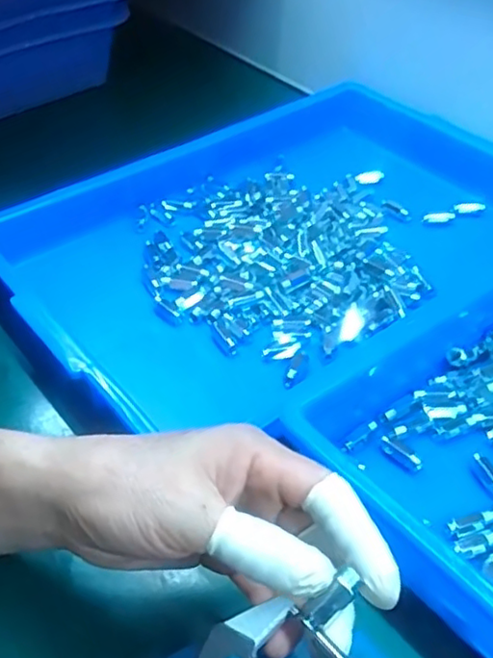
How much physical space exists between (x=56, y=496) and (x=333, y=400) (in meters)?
0.169

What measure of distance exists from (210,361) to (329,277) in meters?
0.120

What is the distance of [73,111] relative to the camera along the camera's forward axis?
75.0 centimetres

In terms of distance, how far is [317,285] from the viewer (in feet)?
1.622

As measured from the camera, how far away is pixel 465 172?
634 millimetres

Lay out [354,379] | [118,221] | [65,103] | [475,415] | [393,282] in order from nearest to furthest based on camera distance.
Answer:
[354,379], [475,415], [393,282], [118,221], [65,103]

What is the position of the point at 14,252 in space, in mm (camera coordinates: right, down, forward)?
(-186, -60, 512)

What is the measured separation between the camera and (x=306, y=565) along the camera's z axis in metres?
0.233

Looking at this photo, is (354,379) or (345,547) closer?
(345,547)

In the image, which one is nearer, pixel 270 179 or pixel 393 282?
pixel 393 282

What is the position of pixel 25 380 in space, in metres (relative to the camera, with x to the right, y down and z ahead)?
(-0.160, 0.038, 0.452)

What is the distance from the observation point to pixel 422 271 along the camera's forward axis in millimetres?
518

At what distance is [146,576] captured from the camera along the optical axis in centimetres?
33.7

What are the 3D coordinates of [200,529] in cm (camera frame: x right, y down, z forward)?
(-1.7, 7.6, 23.7)

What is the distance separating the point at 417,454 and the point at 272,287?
167mm

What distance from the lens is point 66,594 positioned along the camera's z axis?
330 millimetres

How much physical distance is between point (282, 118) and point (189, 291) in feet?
0.774

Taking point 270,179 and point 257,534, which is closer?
point 257,534

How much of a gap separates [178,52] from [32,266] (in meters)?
0.401

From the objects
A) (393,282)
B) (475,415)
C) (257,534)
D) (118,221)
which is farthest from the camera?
(118,221)

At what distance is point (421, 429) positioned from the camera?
40.6cm

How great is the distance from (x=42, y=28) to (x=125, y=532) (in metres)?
0.578

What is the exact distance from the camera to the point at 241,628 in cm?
23.8
